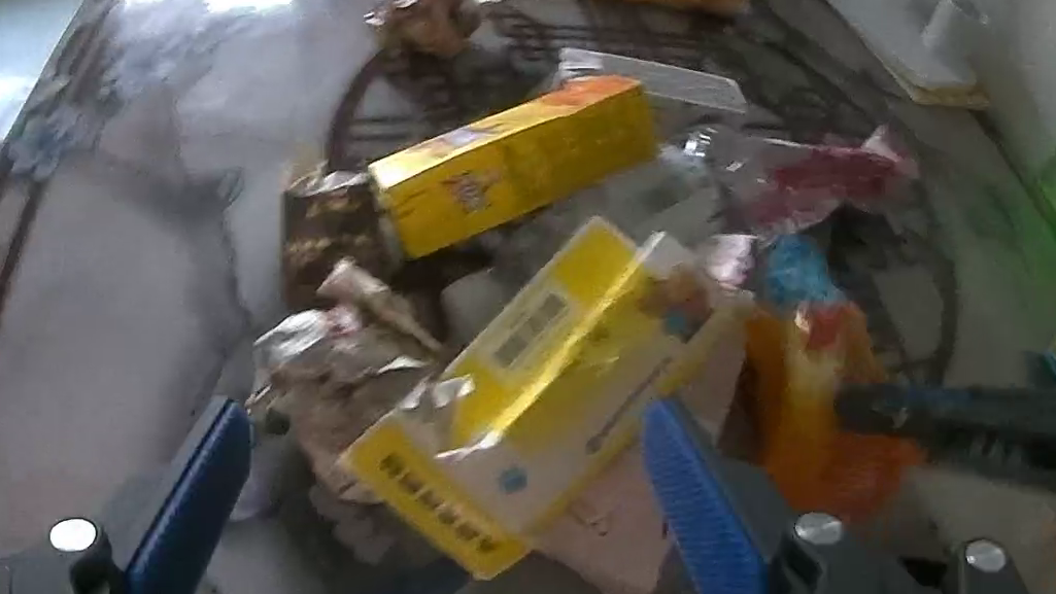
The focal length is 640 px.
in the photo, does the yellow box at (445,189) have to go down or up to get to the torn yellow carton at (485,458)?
Down.
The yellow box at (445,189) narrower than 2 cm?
Nope.
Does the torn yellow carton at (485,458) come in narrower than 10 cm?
Yep.
